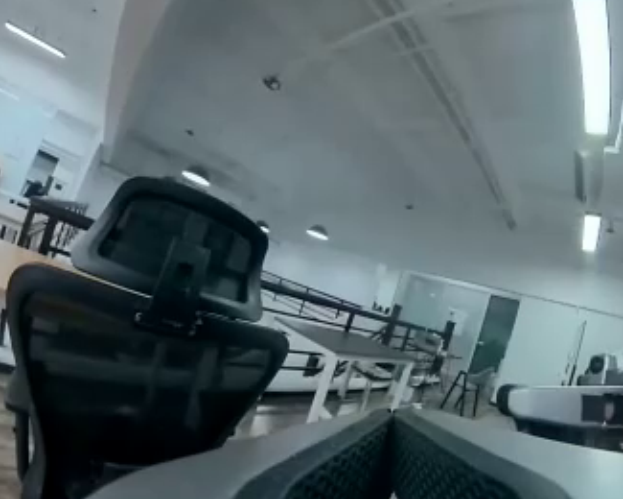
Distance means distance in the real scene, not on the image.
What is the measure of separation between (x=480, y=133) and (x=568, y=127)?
102.5 cm

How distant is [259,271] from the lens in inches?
23.97

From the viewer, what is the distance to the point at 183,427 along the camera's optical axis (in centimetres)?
56.3

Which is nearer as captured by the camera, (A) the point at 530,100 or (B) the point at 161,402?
(B) the point at 161,402

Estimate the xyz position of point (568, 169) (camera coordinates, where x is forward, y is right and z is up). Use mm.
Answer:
(2592, 3030, 1052)

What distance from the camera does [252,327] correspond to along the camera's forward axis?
1.818ft

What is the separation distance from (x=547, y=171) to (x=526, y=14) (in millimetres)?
2169

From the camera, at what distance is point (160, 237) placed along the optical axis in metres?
0.48

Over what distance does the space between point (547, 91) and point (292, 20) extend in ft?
8.48

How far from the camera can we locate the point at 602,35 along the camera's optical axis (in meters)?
0.85

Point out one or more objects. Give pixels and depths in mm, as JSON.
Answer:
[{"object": "chair", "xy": [140, 346], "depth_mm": 471}]

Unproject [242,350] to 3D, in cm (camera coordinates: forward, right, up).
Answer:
(55.4, -13.9, -19.2)

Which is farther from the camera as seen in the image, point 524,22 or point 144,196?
point 524,22

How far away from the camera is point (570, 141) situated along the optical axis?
221.7 cm

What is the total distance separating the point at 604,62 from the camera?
0.97 meters

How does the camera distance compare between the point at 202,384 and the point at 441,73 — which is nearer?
the point at 202,384

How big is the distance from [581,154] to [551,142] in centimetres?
103.8

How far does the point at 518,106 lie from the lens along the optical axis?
2269 millimetres
